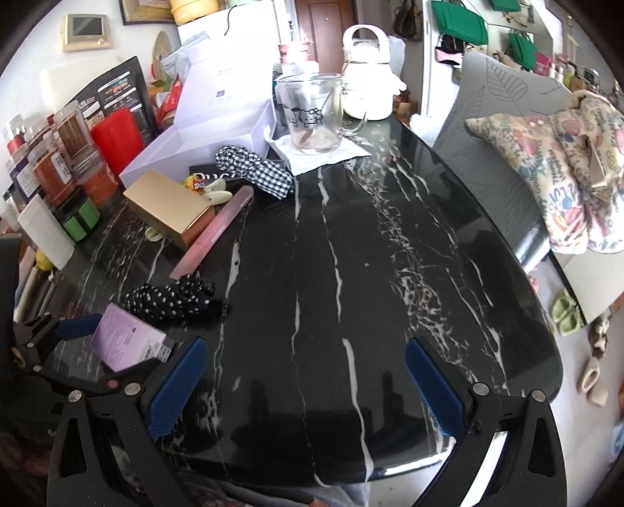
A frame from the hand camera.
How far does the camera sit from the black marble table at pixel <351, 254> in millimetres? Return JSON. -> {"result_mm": 192}
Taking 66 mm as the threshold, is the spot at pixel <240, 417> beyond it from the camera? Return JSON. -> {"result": true}
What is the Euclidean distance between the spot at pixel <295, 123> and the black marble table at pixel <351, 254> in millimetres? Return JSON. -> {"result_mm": 195}
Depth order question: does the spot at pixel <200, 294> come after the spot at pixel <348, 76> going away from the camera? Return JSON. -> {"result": false}
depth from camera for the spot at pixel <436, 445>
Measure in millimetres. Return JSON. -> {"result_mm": 97}
